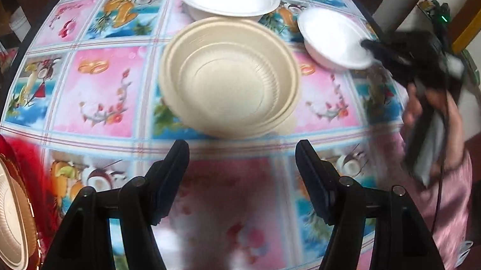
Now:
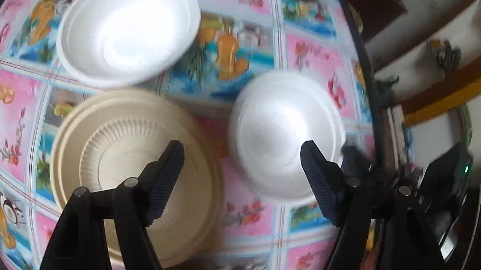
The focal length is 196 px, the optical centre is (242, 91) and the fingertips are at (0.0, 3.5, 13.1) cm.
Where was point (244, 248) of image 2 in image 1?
[347, 136]
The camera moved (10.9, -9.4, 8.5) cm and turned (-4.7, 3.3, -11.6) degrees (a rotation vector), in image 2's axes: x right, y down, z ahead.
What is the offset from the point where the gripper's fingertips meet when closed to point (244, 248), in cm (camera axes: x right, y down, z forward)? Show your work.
Match in image 1: (347, 136)
Lens distortion: too large to triangulate
Depth ≈ 15.1 cm
Right of the camera ≈ 0.2 cm
Down from the camera ≈ 15.9 cm
From the fingertips = (right, down, depth) - fingertips = (0.2, 15.9, 15.1) - (0.0, 3.5, 13.1) = (0.2, 12.4, 2.0) cm
Would closing now pinch that exact spot? no
